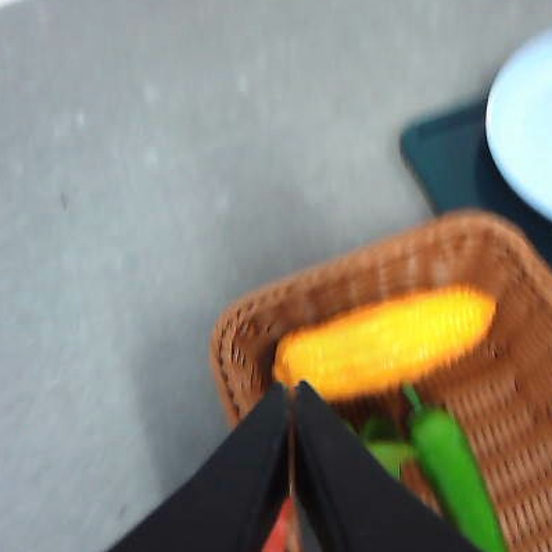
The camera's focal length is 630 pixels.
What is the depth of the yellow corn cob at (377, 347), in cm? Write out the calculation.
True size ≈ 13.4 cm
Endpoints: (275, 375), (492, 316)
Size in pixels = √((492 - 275)² + (375 - 316)²) = 225 px
Distance from the camera = focal length · true size / size in pixels = 630 · 13.4 / 225 = 37.5 cm
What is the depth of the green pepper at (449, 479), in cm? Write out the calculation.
True size ≈ 2.6 cm
Endpoints: (433, 487), (479, 468)
Size in pixels = √((479 - 433)² + (487 - 468)²) = 50 px
Distance from the camera = focal length · true size / size in pixels = 630 · 2.6 / 50 = 32.8 cm
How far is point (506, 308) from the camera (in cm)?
38.5
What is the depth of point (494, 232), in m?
0.383
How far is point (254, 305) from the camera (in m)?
0.372
